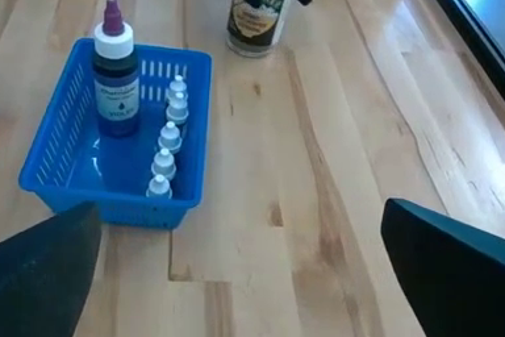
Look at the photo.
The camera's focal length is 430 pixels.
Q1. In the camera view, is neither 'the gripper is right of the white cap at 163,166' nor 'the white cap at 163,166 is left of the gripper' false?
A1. yes

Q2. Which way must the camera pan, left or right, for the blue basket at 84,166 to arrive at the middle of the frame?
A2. left

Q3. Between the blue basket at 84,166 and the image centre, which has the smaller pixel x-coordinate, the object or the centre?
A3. the object

